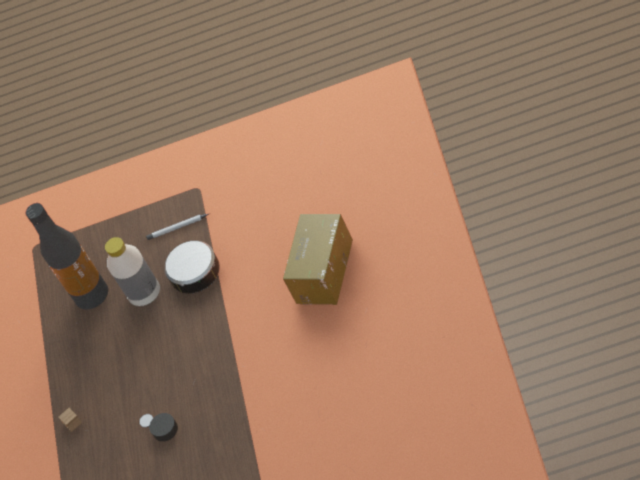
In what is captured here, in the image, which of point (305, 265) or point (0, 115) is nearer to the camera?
point (305, 265)

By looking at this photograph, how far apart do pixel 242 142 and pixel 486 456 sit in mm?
780

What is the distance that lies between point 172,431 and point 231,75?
1.649 meters

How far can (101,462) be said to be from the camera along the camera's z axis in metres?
2.862

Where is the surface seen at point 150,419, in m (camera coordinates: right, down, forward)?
(-0.260, 0.275, 2.881)

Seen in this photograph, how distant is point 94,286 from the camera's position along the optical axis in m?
3.021

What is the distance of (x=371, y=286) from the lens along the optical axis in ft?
9.551

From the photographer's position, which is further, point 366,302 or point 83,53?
point 83,53

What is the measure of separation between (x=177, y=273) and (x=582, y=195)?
115.4 cm

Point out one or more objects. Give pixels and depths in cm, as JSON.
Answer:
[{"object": "cap", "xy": [163, 427], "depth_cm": 284.5}]

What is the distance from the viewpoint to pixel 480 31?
4.201m

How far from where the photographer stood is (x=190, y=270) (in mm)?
2990

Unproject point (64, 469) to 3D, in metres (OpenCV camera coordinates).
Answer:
(-0.391, 0.351, 2.875)

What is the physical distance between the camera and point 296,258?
2895 mm

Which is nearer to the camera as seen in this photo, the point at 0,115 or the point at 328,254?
the point at 328,254

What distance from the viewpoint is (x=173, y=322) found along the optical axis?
2.983 m

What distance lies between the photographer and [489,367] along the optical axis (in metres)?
2.759

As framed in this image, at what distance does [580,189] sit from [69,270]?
1296mm
